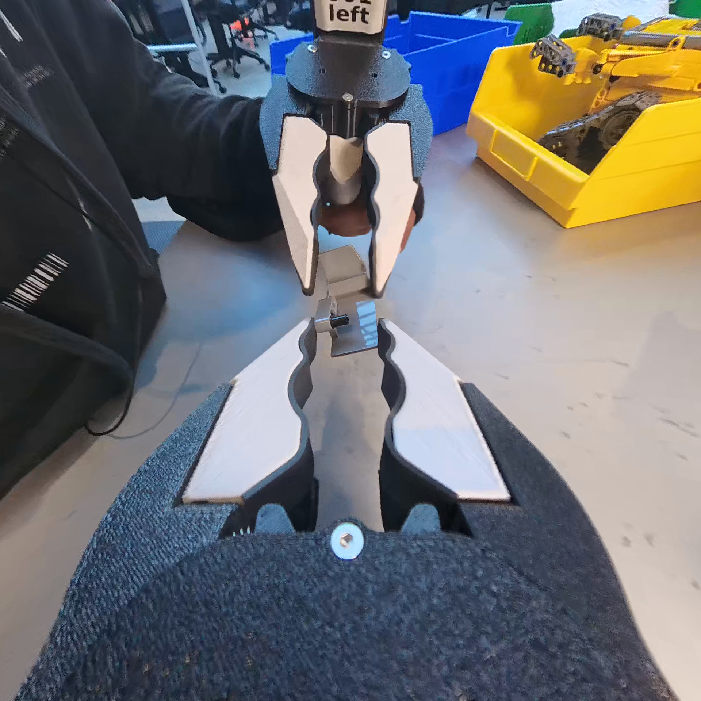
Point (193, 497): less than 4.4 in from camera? Yes
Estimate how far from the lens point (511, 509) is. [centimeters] It's roughly 6.1 cm from the lens.
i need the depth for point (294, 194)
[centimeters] It's 15.1 cm away.
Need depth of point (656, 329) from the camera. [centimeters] About 22.0 cm.
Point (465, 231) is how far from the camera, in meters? 0.306 m or so.
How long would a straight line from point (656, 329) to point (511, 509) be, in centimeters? That's roughly 25.7 cm.
